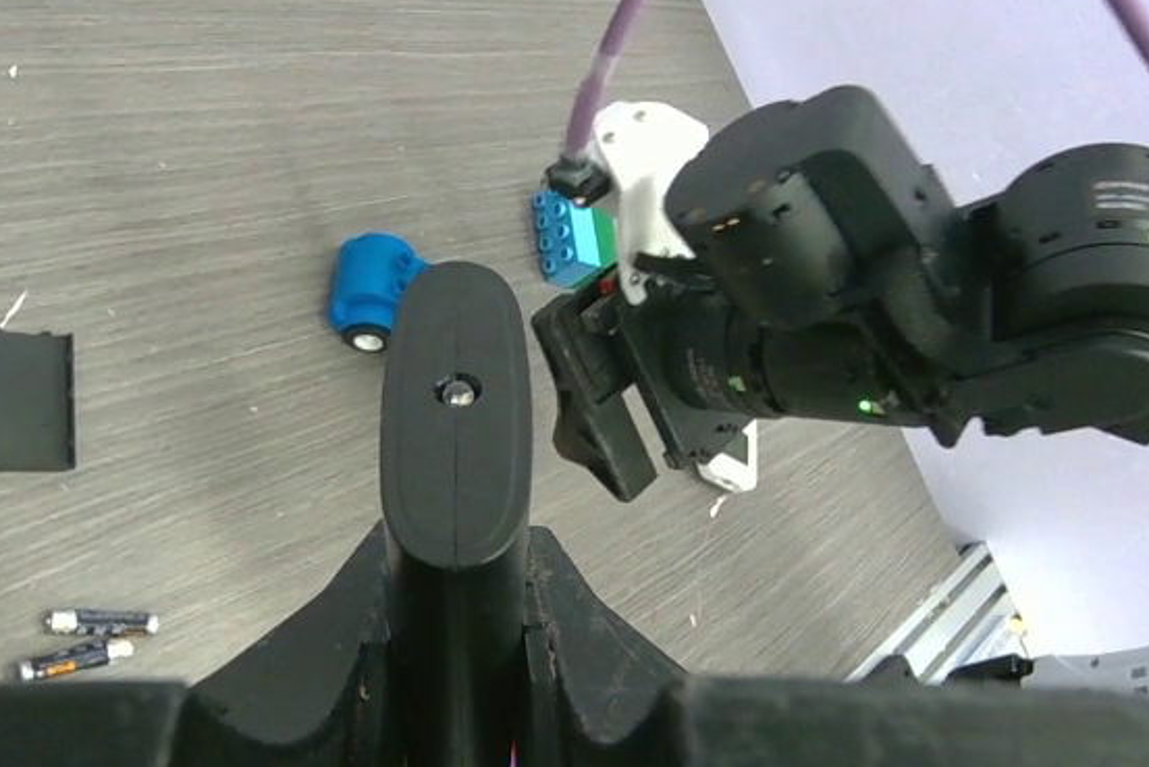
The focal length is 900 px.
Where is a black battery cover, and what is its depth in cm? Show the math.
Location: (21, 398)
Endpoints: (20, 331), (20, 470)
Apparent span = 470 - 331 = 139 px
Physical span ≈ 6.1 cm
Distance from the camera = focal length · physical span / apparent span = 900 · 6.1 / 139 = 39.5 cm
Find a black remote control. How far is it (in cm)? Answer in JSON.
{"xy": [456, 414], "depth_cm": 8.6}
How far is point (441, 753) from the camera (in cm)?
9.7
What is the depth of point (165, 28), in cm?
47.7
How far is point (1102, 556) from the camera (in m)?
0.747
